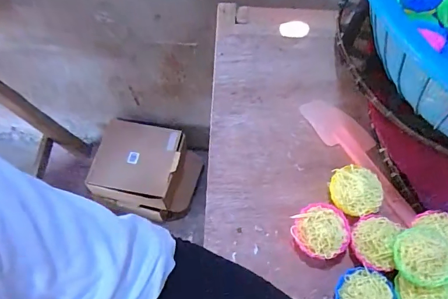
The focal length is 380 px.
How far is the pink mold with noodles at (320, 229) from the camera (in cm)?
42.2
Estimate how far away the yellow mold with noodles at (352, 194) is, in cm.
44.8
